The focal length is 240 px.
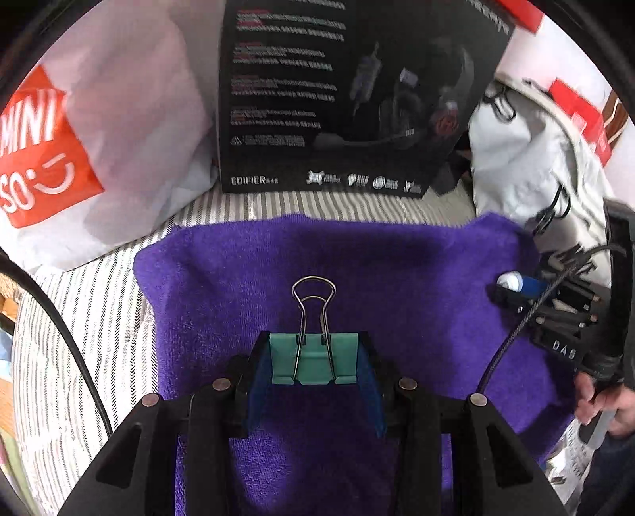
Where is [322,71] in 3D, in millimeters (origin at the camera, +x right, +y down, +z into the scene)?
(6, -131, 115)

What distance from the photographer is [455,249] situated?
0.176 m

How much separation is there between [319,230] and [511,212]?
0.723ft

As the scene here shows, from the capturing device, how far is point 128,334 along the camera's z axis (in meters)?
0.121

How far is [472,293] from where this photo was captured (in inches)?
7.10

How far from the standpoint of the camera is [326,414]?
0.117m

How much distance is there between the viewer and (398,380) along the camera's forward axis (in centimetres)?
7.6

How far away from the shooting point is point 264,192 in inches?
7.95

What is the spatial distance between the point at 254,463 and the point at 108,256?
0.591ft

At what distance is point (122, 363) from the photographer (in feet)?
0.363

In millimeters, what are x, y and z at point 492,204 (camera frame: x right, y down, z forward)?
(209, -84, 219)

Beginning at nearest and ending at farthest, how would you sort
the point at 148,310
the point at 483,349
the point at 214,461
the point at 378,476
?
1. the point at 214,461
2. the point at 378,476
3. the point at 148,310
4. the point at 483,349

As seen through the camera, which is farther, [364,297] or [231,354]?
[364,297]

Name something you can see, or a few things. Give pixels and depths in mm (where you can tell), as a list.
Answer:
- grey-striped bed (79, 337)
- green clip (314, 359): 107 mm
- purple towel (396, 277): 170 mm
- white Miniso bag (118, 119)
- black headset box (337, 99): 135 mm

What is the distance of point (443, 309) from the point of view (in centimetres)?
16.7

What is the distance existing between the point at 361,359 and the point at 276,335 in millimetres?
39

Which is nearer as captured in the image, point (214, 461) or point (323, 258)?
point (214, 461)

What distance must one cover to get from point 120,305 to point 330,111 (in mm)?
201
